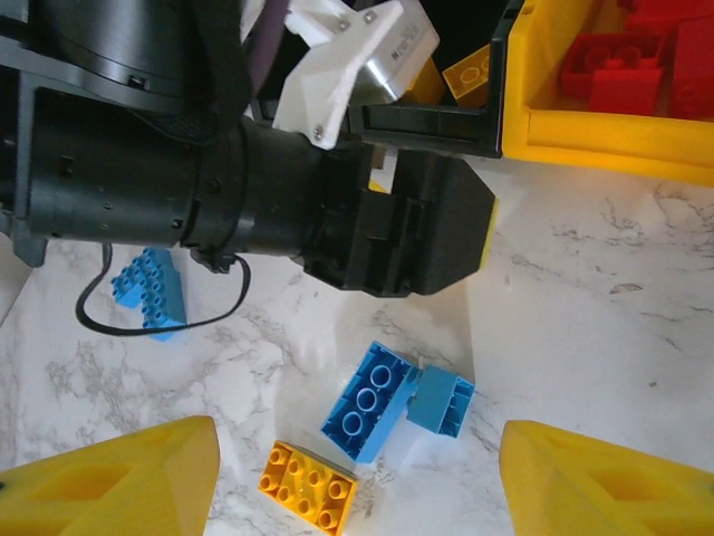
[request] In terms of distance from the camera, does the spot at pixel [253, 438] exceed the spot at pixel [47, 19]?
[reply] Yes.
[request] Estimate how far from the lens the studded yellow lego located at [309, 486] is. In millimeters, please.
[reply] 256
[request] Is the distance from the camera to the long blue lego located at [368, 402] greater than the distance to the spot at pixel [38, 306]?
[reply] No.
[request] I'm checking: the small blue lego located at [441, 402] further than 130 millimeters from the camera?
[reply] Yes.
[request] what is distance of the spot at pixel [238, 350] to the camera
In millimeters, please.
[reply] 353
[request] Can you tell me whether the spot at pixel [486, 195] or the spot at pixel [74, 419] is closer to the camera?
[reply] spot at pixel [486, 195]
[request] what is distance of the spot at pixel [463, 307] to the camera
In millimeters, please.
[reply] 272
